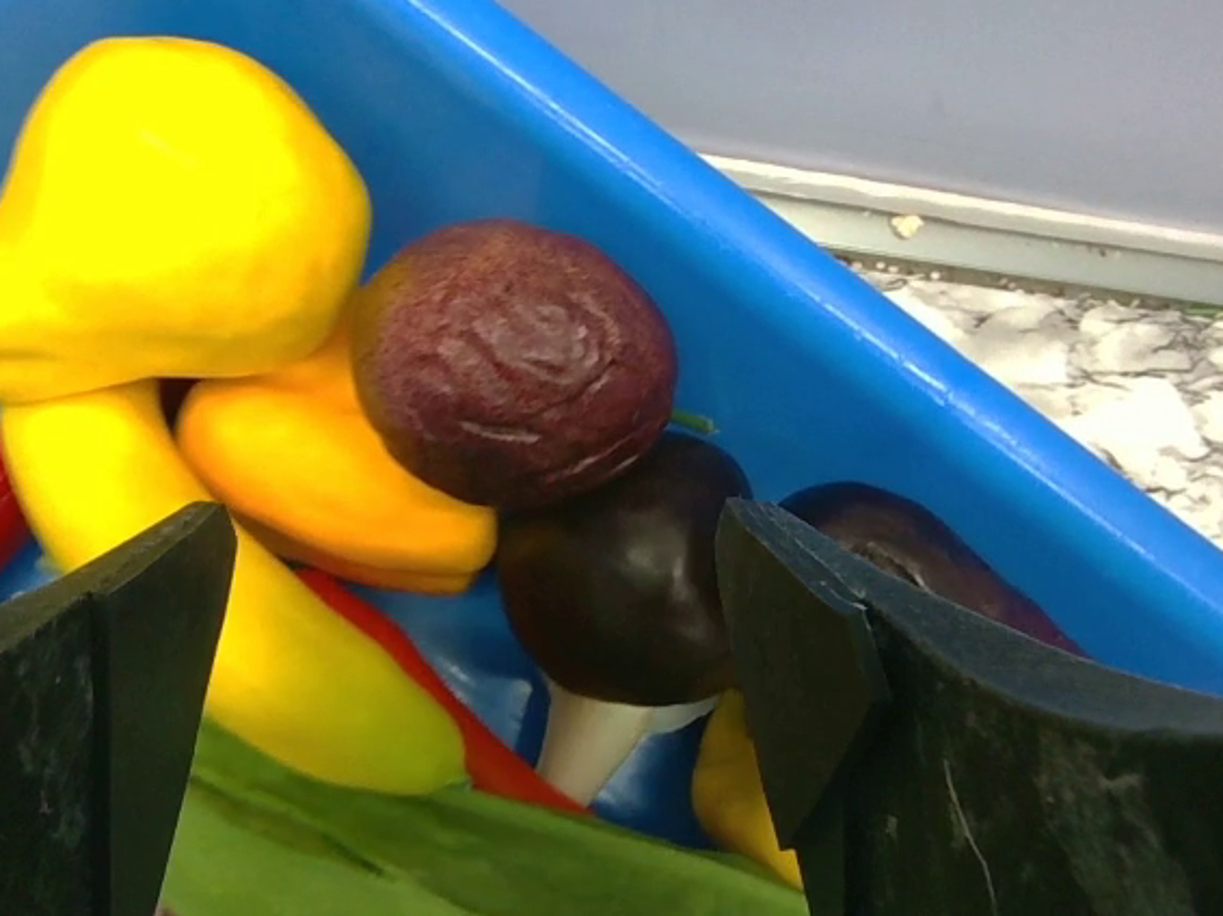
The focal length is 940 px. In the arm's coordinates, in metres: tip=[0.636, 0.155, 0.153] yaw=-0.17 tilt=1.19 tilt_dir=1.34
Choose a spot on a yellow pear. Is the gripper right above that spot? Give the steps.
Yellow pear: pixel (148, 225)
Spot straight below the gripper: (447, 573)
Error right in the image ~ -0.056 m
Error up in the image ~ 0.051 m
Image right, in the arm's axes = (cos(yaw), sin(yaw)) = (cos(-0.17), sin(-0.17)) = (0.986, -0.169)
Image up, in the arm's axes = (-sin(yaw), cos(yaw)) = (0.169, 0.986)
Move = error right * image right + error up * image up = -0.056 * (0.986, -0.169) + 0.051 * (0.169, 0.986) = (-0.047, 0.060) m
Target = tip + move = (0.636, 0.155) + (-0.047, 0.060) = (0.589, 0.215) m
Distance to move = sqrt((-0.047)**2 + 0.060**2) = 0.076 m
Lined up (within 0.02 m)? 0.076 >= 0.02, so no
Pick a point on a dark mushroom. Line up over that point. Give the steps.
Dark mushroom: pixel (623, 582)
Spot straight below the gripper: (447, 573)
Error right in the image ~ 0.034 m
Error up in the image ~ -0.005 m
Image right, in the arm's axes = (cos(yaw), sin(yaw)) = (cos(-0.17), sin(-0.17)) = (0.986, -0.169)
Image up, in the arm's axes = (-sin(yaw), cos(yaw)) = (0.169, 0.986)
Move = error right * image right + error up * image up = 0.034 * (0.986, -0.169) + (-0.005) * (0.169, 0.986) = (0.033, -0.011) m
Target = tip + move = (0.636, 0.155) + (0.033, -0.011) = (0.669, 0.144) m
Distance to move = sqrt(0.033**2 + (-0.011)**2) = 0.035 m
Lined up to begin with (within 0.02 m)? 0.035 >= 0.02, so no
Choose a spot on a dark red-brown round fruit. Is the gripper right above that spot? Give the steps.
Dark red-brown round fruit: pixel (513, 359)
Spot straight below the gripper: (447, 573)
Error right in the image ~ 0.006 m
Error up in the image ~ 0.028 m
Image right, in the arm's axes = (cos(yaw), sin(yaw)) = (cos(-0.17), sin(-0.17)) = (0.986, -0.169)
Image up, in the arm's axes = (-sin(yaw), cos(yaw)) = (0.169, 0.986)
Move = error right * image right + error up * image up = 0.006 * (0.986, -0.169) + 0.028 * (0.169, 0.986) = (0.011, 0.027) m
Target = tip + move = (0.636, 0.155) + (0.011, 0.027) = (0.647, 0.182) m
Distance to move = sqrt(0.011**2 + 0.027**2) = 0.029 m
Lined up (within 0.02 m)? 0.029 >= 0.02, so no
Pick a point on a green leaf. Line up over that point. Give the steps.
Green leaf: pixel (461, 852)
Spot straight below the gripper: (447, 573)
Error right in the image ~ 0.001 m
Error up in the image ~ -0.056 m
Image right, in the arm's axes = (cos(yaw), sin(yaw)) = (cos(-0.17), sin(-0.17)) = (0.986, -0.169)
Image up, in the arm's axes = (-sin(yaw), cos(yaw)) = (0.169, 0.986)
Move = error right * image right + error up * image up = 0.001 * (0.986, -0.169) + (-0.056) * (0.169, 0.986) = (-0.008, -0.055) m
Target = tip + move = (0.636, 0.155) + (-0.008, -0.055) = (0.628, 0.100) m
Distance to move = sqrt((-0.008)**2 + (-0.055)**2) = 0.056 m
Lined up to begin with (within 0.02 m)? 0.056 >= 0.02, so no
